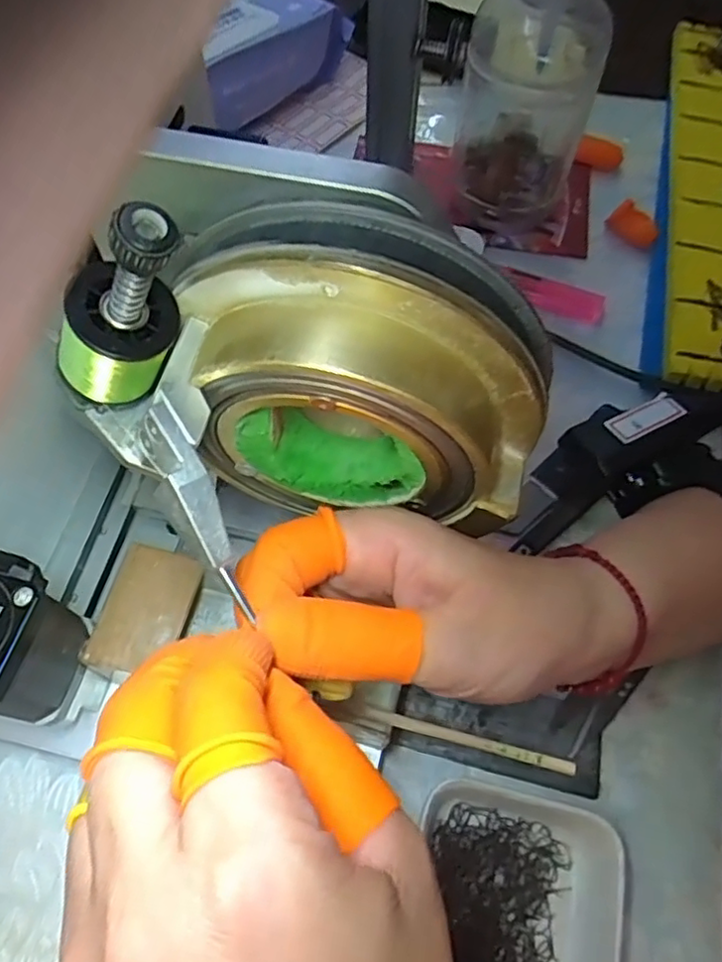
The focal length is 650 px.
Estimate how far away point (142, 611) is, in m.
0.26
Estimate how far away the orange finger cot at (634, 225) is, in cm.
42.4
